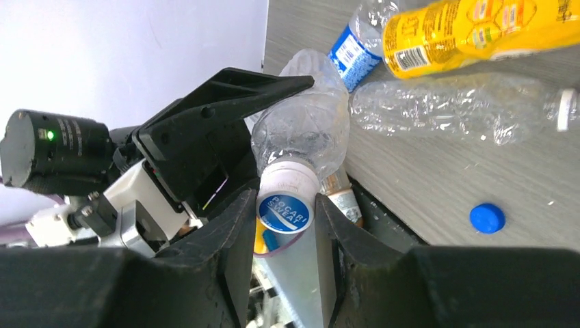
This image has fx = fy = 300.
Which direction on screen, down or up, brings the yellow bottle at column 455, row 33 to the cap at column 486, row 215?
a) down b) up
a

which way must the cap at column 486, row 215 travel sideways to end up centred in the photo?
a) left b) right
a

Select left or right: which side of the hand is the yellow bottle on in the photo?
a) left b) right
b

